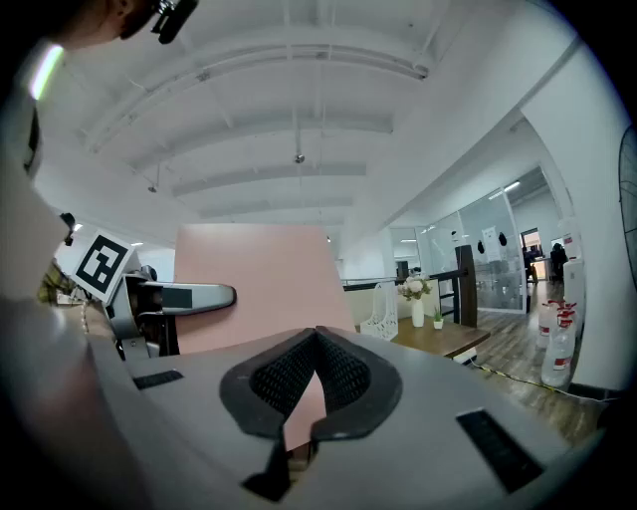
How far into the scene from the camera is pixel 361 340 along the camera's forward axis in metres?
0.087

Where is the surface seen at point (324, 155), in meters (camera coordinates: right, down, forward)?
(0.148, -2.074, 2.897)

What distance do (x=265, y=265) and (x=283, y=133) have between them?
288.6cm

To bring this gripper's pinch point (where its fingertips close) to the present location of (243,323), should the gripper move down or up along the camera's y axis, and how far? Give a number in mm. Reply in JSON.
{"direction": "down", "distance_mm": 27}

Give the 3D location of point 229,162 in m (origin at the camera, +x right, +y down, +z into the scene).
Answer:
(-1.940, -1.966, 2.726)

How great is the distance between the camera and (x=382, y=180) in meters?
2.818

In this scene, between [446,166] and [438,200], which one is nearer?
[446,166]

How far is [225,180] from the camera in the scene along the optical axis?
3.227m

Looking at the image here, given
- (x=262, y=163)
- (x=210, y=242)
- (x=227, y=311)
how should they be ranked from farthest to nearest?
(x=262, y=163), (x=210, y=242), (x=227, y=311)

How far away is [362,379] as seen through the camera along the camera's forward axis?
2.23 inches

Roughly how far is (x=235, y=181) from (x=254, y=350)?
423.0 centimetres

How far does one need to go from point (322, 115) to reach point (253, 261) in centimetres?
284.0

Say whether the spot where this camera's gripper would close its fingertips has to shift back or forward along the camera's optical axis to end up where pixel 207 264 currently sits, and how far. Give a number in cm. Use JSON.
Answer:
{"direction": "forward", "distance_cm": 5.4}

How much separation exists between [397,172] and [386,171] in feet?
1.331

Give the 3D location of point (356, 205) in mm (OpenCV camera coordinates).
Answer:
(1211, -1467, 4503)

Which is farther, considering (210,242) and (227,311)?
(210,242)

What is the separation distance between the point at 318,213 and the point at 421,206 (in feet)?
10.625

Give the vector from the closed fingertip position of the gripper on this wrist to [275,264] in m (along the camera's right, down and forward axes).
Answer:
(-0.050, -0.037, 0.090)

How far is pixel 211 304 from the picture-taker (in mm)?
133

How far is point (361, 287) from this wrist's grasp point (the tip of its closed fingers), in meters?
1.085

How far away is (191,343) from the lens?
0.118 m

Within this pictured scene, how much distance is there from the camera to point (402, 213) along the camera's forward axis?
8.440 feet

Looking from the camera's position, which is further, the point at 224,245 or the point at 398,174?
the point at 398,174

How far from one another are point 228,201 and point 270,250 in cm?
485.0

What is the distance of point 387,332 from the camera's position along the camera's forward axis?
0.696m

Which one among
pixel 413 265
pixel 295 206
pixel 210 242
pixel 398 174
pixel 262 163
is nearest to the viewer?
pixel 210 242

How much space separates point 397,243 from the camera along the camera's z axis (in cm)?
396.5
